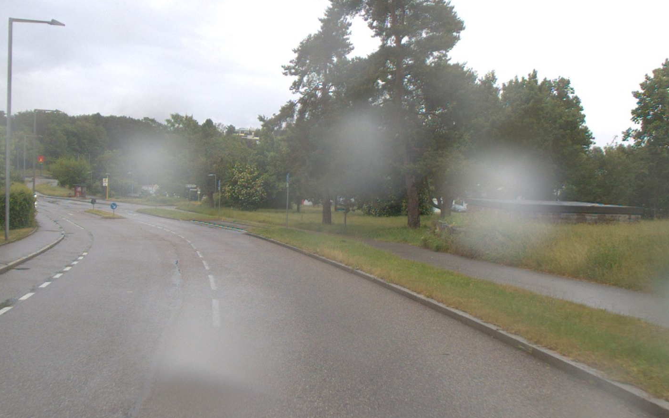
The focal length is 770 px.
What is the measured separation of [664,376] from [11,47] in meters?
27.2

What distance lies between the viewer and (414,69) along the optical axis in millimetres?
36042

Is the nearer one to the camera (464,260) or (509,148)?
(464,260)

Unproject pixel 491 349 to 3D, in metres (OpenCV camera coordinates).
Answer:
(1.72, 1.47, 8.52)

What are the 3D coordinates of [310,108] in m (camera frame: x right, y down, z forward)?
(-1.61, -6.24, 49.95)

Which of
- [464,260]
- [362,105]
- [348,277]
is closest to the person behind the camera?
[348,277]

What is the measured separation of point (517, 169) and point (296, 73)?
49.5 ft

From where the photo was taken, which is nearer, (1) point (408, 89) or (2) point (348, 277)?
(2) point (348, 277)

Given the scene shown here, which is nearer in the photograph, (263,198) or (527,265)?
(527,265)

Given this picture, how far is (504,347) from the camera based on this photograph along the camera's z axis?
8624 mm

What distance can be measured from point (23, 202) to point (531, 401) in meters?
41.1

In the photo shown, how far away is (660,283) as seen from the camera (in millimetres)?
13876

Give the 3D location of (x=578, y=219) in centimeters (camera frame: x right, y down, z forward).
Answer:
(796, 33, 2554)

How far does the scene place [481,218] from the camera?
24.1 metres

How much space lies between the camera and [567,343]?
8223mm

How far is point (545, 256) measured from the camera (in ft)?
61.8

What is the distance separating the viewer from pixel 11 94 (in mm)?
28439

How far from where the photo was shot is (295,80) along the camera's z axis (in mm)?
50818

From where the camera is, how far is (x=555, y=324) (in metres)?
9.13

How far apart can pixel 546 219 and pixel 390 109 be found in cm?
1228

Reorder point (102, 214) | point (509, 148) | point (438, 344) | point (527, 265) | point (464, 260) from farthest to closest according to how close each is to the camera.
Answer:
point (102, 214)
point (509, 148)
point (464, 260)
point (527, 265)
point (438, 344)

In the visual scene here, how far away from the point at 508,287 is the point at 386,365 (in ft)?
23.0

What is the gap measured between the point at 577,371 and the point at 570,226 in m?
15.7
